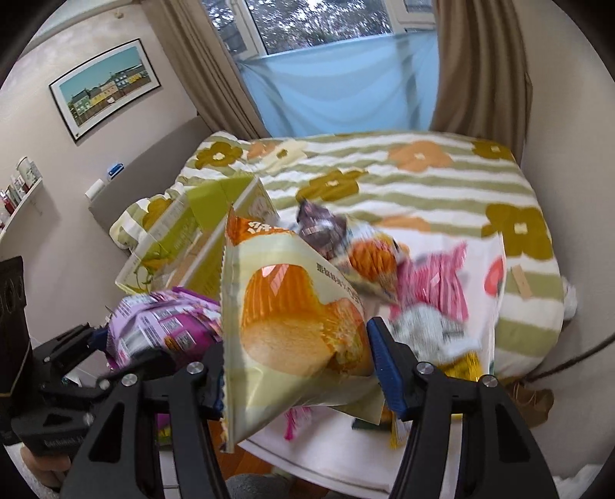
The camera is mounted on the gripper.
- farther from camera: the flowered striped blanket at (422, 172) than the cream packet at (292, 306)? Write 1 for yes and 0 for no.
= 1
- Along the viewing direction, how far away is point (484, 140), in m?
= 0.824
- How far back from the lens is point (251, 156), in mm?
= 1286
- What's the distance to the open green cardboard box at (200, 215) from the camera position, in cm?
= 55.6
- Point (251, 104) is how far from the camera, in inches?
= 52.7
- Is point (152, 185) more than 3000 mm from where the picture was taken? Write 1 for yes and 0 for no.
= 0
